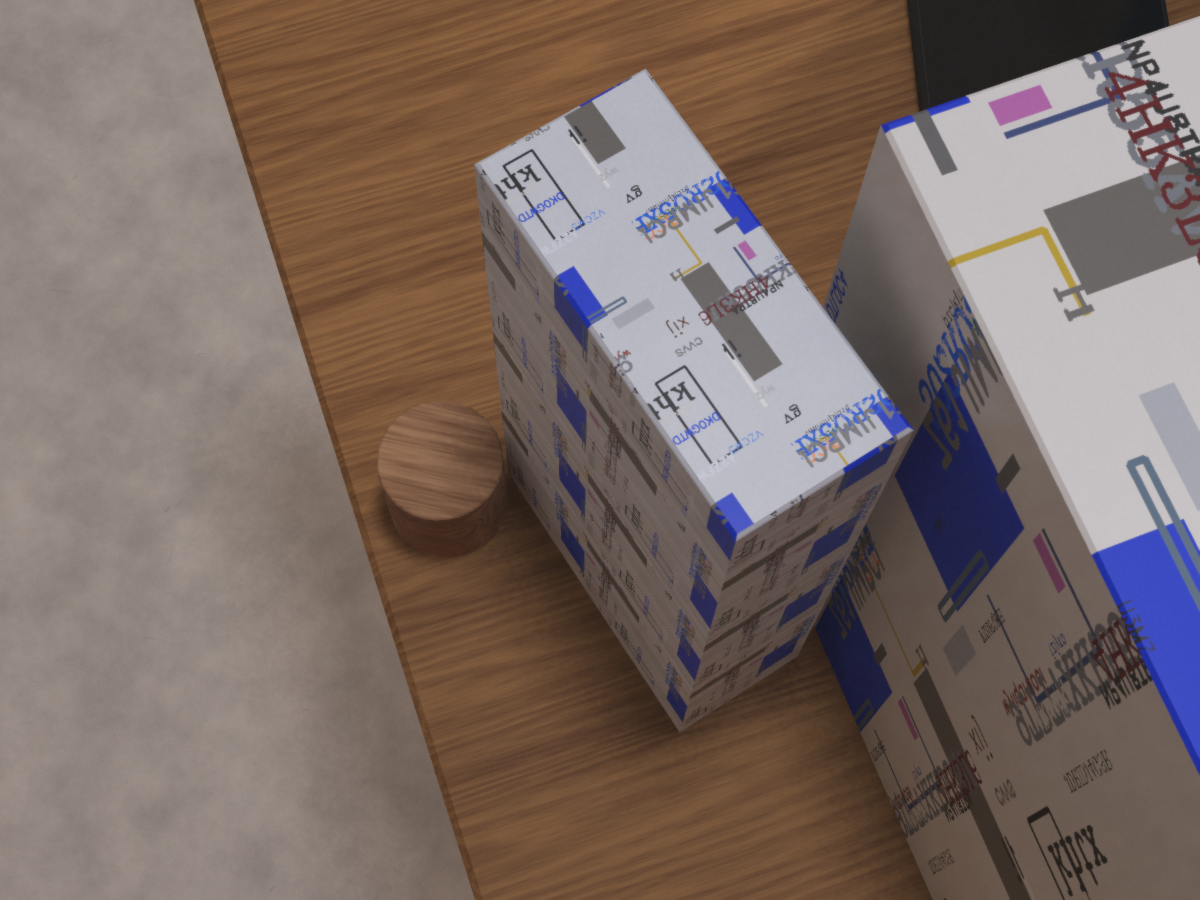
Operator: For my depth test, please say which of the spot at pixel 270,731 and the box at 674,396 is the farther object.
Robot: the spot at pixel 270,731
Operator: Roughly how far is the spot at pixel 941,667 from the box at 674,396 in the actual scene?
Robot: 4.0 inches
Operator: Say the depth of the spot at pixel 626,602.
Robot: 17.4 inches
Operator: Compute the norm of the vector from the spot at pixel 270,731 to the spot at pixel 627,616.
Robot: 36.2 inches
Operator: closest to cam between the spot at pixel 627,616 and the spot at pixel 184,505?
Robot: the spot at pixel 627,616
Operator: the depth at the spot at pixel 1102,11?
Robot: 21.4 inches
